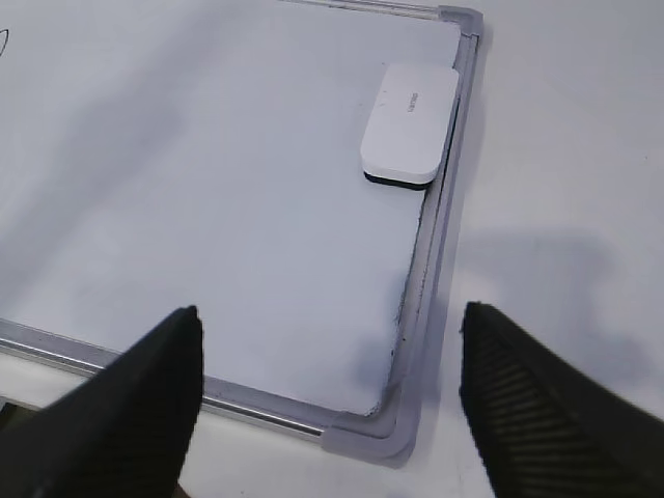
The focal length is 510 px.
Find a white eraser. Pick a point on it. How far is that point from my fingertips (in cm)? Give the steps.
Where the fingertips would meet: pixel (329, 336), depth: about 12.1 cm
White eraser: pixel (402, 147), depth: about 38.8 cm
Ahead = object depth - fingertip depth = 38.8 - 12.1 = 26.7 cm
Right of the fingertips: about 5.3 cm
Down from the fingertips: about -8.8 cm
Straight-line distance = sqrt(ahead^2 + right^2 + down^2) = sqrt(26.7^2 + 5.3^2 + (-8.8)^2) = 28.6 cm
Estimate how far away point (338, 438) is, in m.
0.28
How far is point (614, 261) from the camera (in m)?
0.37
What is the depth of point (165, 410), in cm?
9.6
